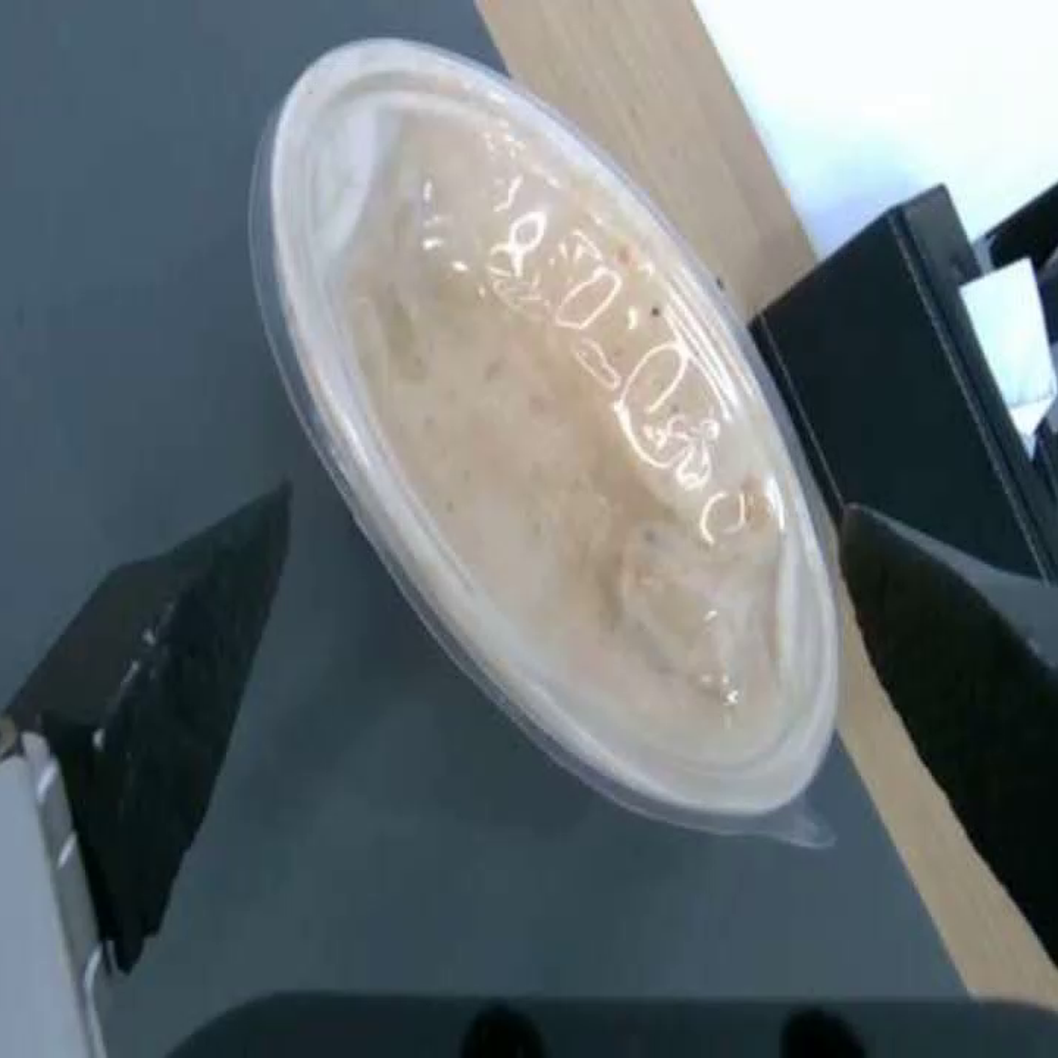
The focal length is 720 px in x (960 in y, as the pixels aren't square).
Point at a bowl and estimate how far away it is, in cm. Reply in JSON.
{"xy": [553, 443], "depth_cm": 24.4}
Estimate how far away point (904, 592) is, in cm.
10.7
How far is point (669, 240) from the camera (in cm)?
24.9
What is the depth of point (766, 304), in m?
0.46
